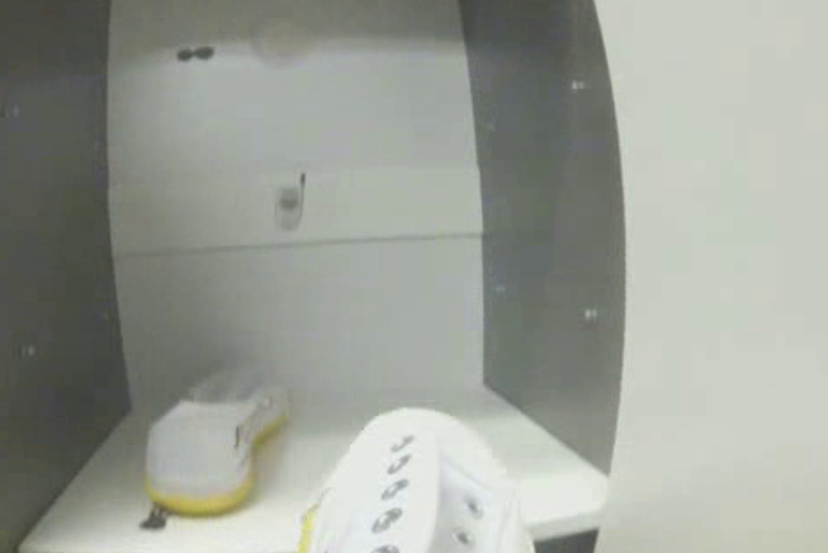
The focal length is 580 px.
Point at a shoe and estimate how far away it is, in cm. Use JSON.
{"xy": [230, 411], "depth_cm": 32.7}
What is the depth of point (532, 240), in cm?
41.4
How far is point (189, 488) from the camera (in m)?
0.297
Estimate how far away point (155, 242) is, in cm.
49.1
